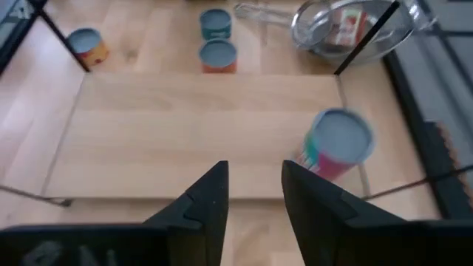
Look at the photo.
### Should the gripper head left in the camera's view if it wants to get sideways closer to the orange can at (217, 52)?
Yes.

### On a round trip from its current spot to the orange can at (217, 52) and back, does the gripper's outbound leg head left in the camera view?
Yes.

